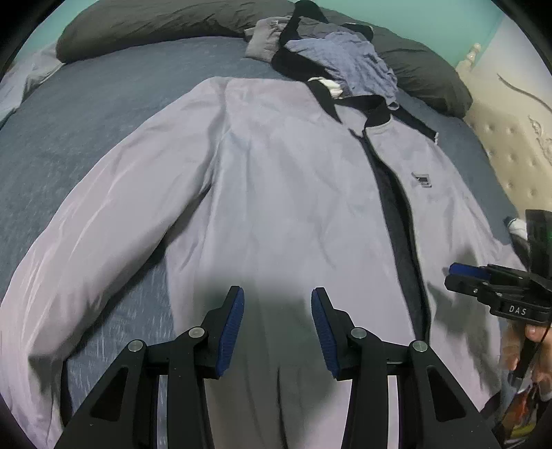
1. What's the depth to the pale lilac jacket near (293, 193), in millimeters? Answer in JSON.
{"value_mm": 204}
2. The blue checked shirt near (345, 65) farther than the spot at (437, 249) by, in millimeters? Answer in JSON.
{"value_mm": 146}
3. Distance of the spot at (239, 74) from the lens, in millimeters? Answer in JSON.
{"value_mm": 328}
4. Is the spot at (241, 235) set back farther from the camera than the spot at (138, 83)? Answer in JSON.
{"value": false}
